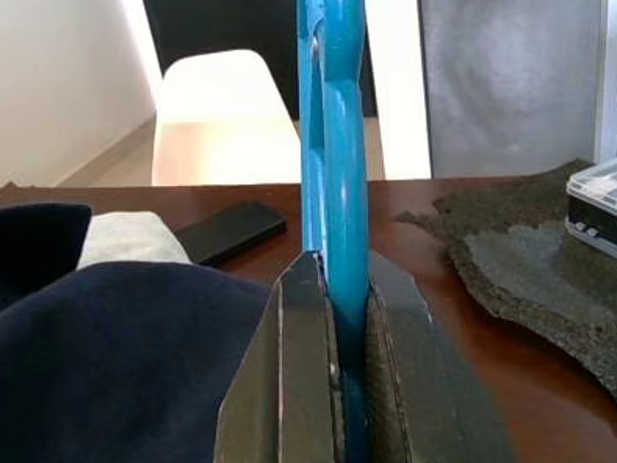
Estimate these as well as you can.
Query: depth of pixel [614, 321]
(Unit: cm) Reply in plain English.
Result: In camera coordinates, pixel [614, 321] has a depth of 40.8 cm.
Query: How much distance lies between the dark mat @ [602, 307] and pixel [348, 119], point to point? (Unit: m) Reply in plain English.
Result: The estimated distance from pixel [348, 119] to the dark mat @ [602, 307] is 0.389 m.
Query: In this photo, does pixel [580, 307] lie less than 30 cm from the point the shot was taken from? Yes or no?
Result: No
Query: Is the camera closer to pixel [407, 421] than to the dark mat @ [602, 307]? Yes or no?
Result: Yes
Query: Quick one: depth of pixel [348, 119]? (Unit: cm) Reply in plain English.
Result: From the lens, pixel [348, 119] is about 8.5 cm away.
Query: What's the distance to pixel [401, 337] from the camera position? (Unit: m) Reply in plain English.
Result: Looking through the camera, pixel [401, 337] is about 0.080 m away.
